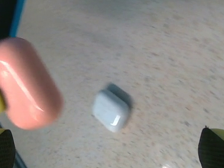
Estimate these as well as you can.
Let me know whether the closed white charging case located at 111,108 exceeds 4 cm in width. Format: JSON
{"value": true}

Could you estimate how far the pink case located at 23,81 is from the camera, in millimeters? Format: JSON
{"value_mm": 133}

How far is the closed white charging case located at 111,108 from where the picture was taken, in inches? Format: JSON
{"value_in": 12.1}

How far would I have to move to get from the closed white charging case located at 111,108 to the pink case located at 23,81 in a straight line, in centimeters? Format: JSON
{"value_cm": 19.3}

